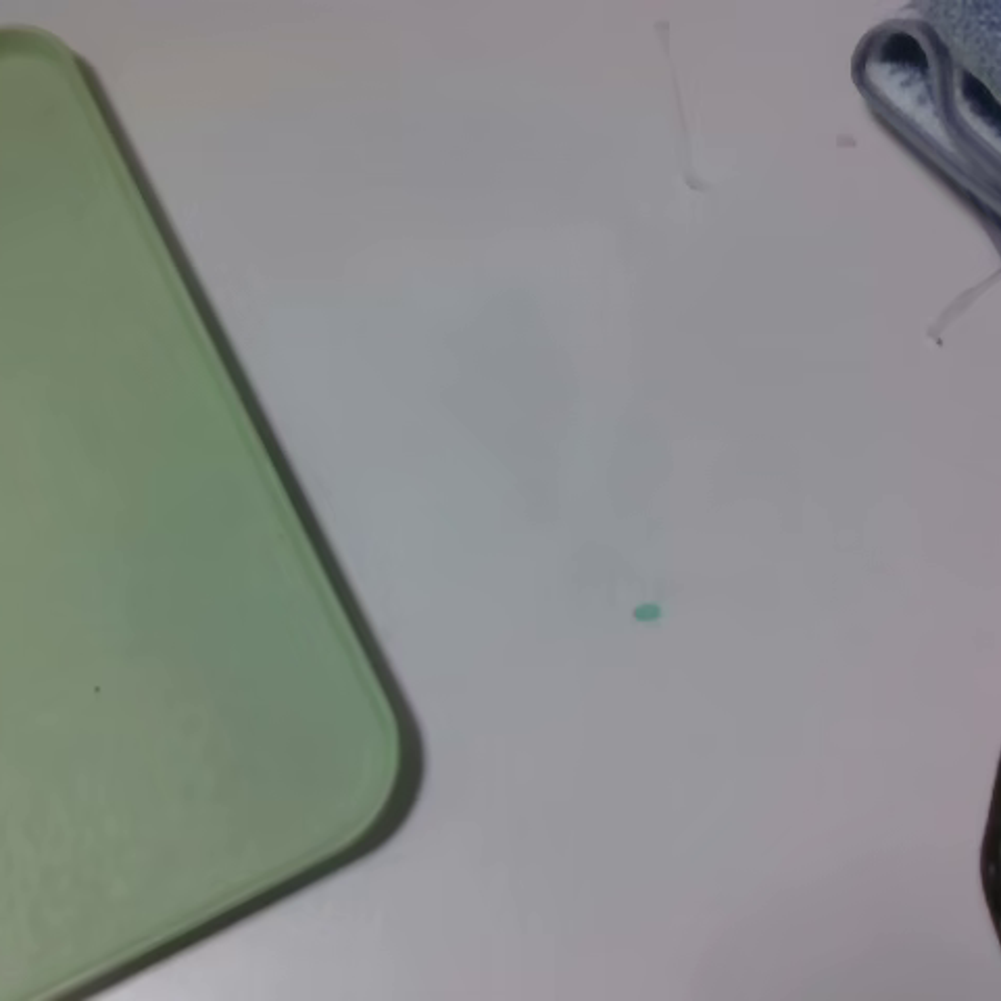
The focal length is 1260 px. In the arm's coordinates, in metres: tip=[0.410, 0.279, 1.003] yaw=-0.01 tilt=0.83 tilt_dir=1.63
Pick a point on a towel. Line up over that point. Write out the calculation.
Towel: pixel (987, 103)
Where the gripper would land: (495, 999)
Offset right in the picture ≈ 0.175 m
Offset up in the picture ≈ 0.280 m
Picture right, in the arm's axes = (cos(yaw), sin(yaw)) = (cos(-0.01), sin(-0.01)) = (1.000, -0.010)
Picture up, in the arm's axes = (-sin(yaw), cos(yaw)) = (0.010, 1.000)
Move = offset right · picture right + offset up · picture up = 0.175 · (1.000, -0.010) + 0.280 · (0.010, 1.000) = (0.178, 0.278) m
Target = tip + move = (0.410, 0.279) + (0.178, 0.278) = (0.588, 0.557) m
Distance to move = √(0.178² + 0.278²) = 0.330 m
Lined up before the move (within 0.02 m)? 0.330 ≥ 0.02, so no
